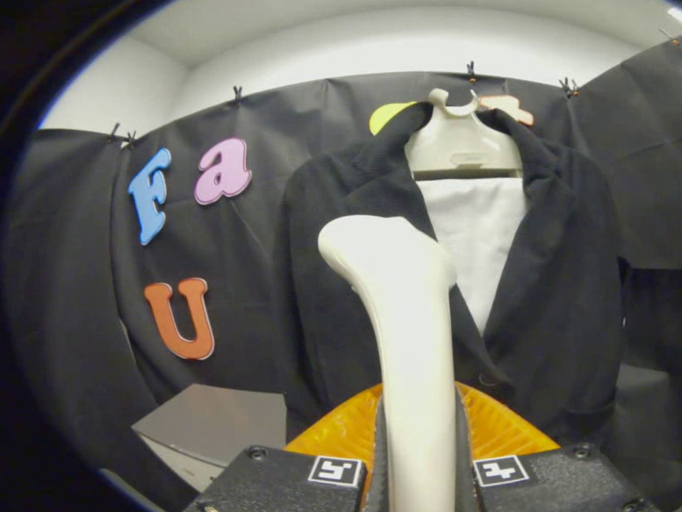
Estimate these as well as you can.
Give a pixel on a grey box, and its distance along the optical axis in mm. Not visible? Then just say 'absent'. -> (x=215, y=421), 448 mm
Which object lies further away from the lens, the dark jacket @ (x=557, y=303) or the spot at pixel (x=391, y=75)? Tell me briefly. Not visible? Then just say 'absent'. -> Farther: the spot at pixel (x=391, y=75)
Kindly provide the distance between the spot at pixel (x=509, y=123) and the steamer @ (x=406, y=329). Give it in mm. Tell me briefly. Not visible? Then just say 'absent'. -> They're about 336 mm apart.
